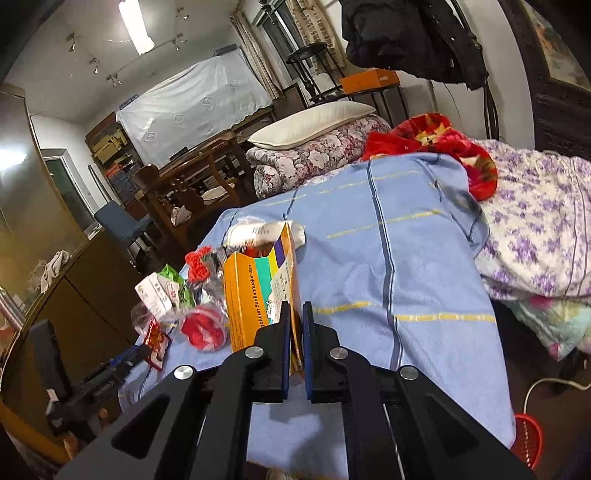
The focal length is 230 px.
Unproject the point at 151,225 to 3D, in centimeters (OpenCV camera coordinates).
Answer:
(-153.2, -28.2, 203.1)

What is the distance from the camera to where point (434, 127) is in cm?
71.2

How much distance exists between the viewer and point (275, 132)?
1.073 m

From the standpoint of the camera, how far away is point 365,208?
0.330 meters

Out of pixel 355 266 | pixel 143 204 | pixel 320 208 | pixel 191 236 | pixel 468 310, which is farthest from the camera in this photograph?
pixel 143 204

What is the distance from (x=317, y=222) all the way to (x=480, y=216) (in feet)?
1.162

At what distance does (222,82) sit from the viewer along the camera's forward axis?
2.427 meters

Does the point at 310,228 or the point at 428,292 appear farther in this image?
the point at 310,228

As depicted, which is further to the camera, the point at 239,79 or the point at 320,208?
the point at 239,79

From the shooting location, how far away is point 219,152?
151.2 centimetres

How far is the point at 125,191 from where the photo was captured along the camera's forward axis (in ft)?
8.248

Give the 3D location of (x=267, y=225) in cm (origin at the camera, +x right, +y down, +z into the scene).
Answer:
(-3.9, -3.5, 29.3)

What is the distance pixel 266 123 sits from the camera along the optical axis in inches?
116.31

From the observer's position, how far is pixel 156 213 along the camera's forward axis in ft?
5.016

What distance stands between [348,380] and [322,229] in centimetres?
27.9

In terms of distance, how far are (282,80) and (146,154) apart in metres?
2.047

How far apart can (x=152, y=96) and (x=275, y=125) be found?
2.518 metres

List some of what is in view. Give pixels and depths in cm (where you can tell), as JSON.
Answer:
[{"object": "orange medicine box", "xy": [255, 295], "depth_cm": 15.5}, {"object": "purple-flowered blanket", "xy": [536, 229]}]
